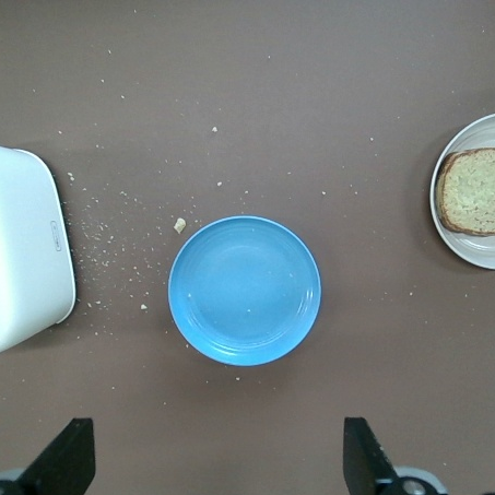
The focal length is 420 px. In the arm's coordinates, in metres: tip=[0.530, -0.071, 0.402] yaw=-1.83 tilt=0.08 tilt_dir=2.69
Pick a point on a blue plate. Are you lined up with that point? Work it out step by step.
Blue plate: pixel (245, 283)
Spot straight below the gripper: (243, 264)
Gap right in the picture ≈ 0.002 m
Gap up in the picture ≈ -0.025 m
Picture right, in the arm's axes = (cos(yaw), sin(yaw)) = (cos(-1.83), sin(-1.83)) = (-0.256, -0.967)
Picture up, in the arm's axes = (-sin(yaw), cos(yaw)) = (0.967, -0.256)
Move = gap right × picture right + gap up × picture up = 0.002 × (-0.256, -0.967) + (-0.025) × (0.967, -0.256) = (-0.025, 0.004) m
New position = tip + move = (0.530, -0.071) + (-0.025, 0.004) = (0.505, -0.067) m
Distance to move = √((-0.025)² + 0.004²) = 0.025 m
Lined up (within 0.02 m)? 0.025 ≥ 0.02, so no
